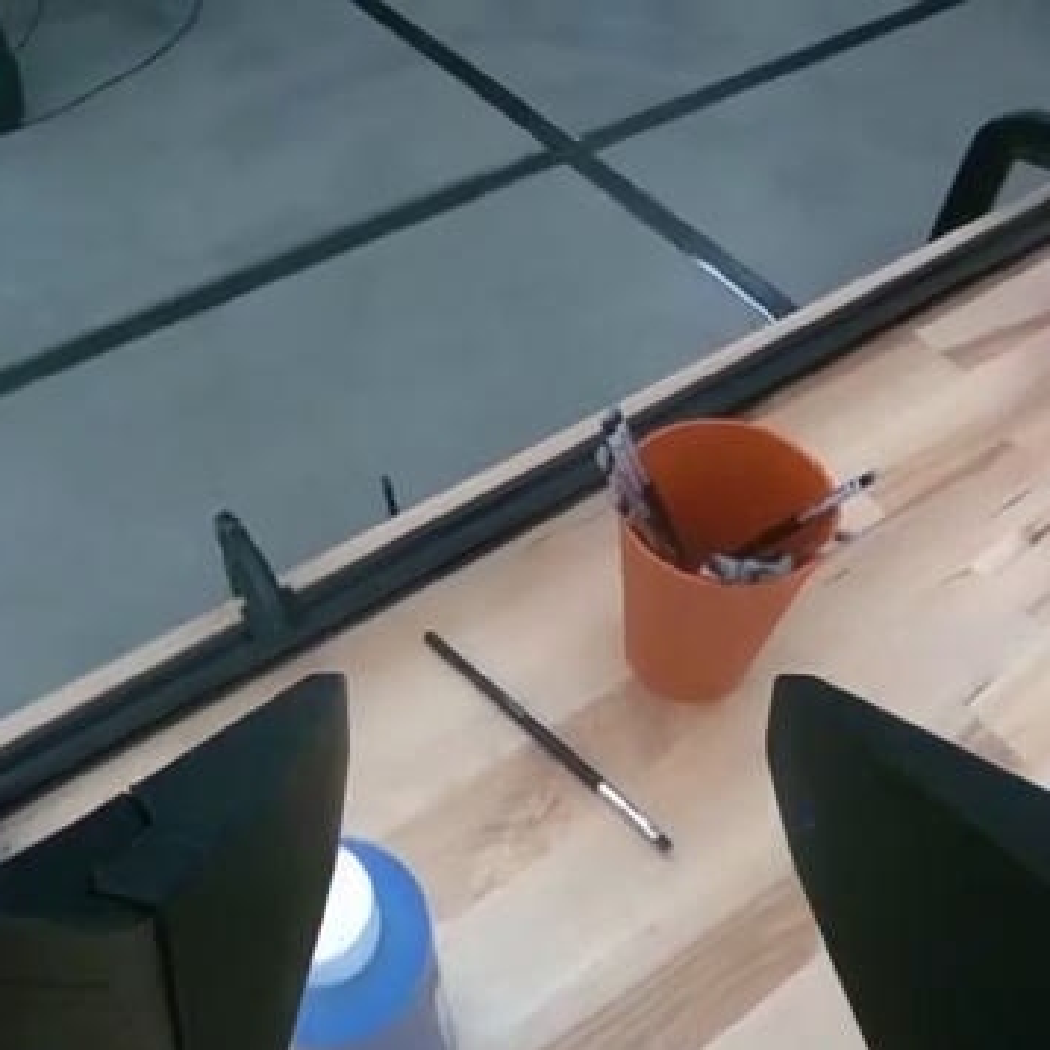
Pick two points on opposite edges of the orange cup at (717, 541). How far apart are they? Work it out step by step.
True span ~ 12.0 cm
Opposite edges: (688, 698), (740, 420)
Apparent span = sqrt((740 - 688)**2 + (698 - 420)**2) = 283 px
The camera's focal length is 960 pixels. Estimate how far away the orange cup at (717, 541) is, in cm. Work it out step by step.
Depth = focal length * true span / apparent span = 960 * 12.0 / 283 = 40.7 cm
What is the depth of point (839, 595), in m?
0.452
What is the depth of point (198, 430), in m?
1.749
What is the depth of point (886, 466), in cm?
50.1
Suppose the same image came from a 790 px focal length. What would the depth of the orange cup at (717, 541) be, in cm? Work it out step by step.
Depth = focal length * true span / apparent span = 790 * 12.0 / 283 = 33.5 cm
